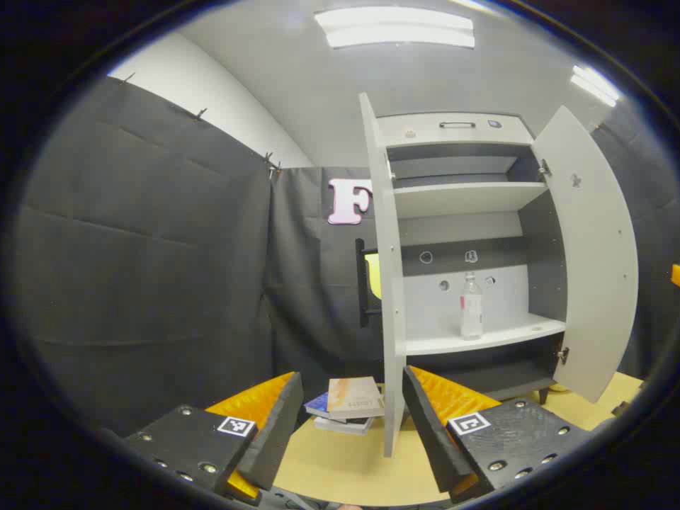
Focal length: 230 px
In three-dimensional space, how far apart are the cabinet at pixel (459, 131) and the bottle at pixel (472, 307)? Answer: 58.6 cm
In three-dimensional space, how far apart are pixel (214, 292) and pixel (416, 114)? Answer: 103.8 cm
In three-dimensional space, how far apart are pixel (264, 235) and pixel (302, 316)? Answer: 52.9 cm
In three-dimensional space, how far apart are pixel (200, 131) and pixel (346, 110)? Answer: 180.6 cm
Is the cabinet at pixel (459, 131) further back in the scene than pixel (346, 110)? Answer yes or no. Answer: no
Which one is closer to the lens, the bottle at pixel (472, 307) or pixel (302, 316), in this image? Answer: the bottle at pixel (472, 307)
